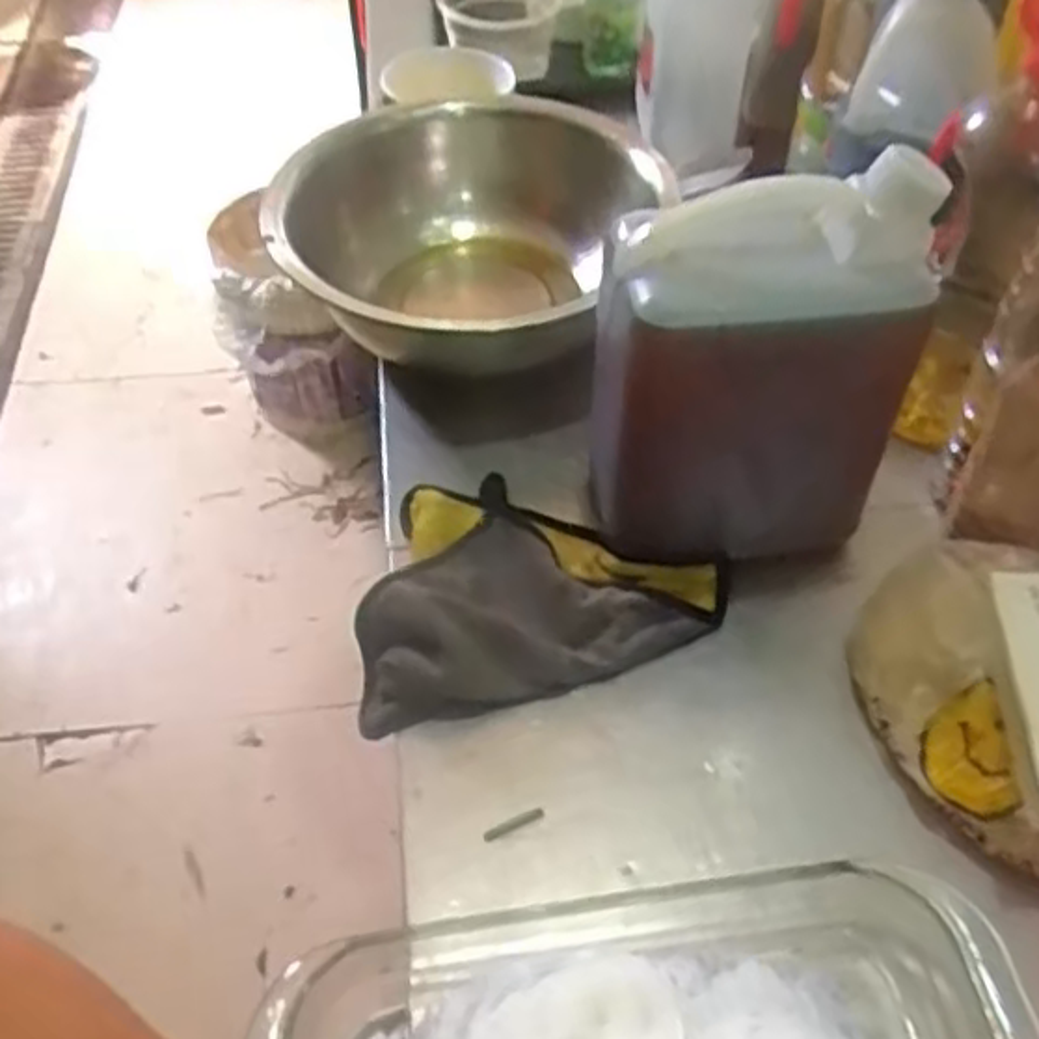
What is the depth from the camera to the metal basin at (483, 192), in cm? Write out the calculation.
Edges: (261, 200), (678, 200)
Physical span across the line of sight: about 36.3 cm
Span in the image = 678 - 261 = 417 px
Focal length: about 1080 px
Distance = focal length * physical span / span in the image = 1080 * 36.3 / 417 = 94.0 cm
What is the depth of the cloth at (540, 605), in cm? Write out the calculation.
Edges: (360, 656), (725, 567)
Physical span across the line of sight: about 26.2 cm
Span in the image = sqrt((725 - 360)^2 + (656 - 567)^2) = 376 px
Distance = focal length * physical span / span in the image = 1080 * 26.2 / 376 = 75.3 cm
